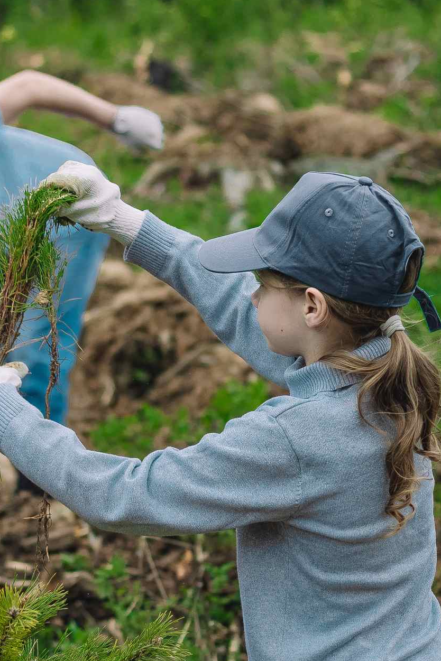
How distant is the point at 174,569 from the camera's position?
3191mm

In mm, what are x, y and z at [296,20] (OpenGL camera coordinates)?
(810, 3301, -10582)

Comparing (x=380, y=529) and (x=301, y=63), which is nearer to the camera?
(x=380, y=529)

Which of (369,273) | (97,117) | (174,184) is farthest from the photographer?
(174,184)

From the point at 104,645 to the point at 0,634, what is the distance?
339mm

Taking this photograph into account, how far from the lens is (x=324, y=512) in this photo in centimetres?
159

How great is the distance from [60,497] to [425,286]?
11.9 ft

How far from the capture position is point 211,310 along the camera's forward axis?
6.91 ft

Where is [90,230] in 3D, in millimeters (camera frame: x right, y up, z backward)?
(-278, 214, -2078)

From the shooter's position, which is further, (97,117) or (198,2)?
(198,2)

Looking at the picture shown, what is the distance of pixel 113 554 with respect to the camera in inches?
129

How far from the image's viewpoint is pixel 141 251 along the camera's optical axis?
210cm

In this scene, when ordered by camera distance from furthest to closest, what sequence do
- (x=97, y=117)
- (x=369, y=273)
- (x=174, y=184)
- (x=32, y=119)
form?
(x=32, y=119) > (x=174, y=184) > (x=97, y=117) > (x=369, y=273)

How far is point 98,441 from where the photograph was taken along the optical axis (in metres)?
3.67

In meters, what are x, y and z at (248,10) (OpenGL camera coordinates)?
(0.25, 2.91, -9.03)

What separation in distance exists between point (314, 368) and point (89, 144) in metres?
6.31

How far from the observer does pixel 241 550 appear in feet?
5.62

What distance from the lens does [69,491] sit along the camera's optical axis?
1552 millimetres

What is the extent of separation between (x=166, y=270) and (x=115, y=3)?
1741cm

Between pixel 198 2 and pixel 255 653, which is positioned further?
pixel 198 2

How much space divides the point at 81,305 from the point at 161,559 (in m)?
0.92

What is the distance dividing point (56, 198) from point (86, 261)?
1552 millimetres

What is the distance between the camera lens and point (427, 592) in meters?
1.75
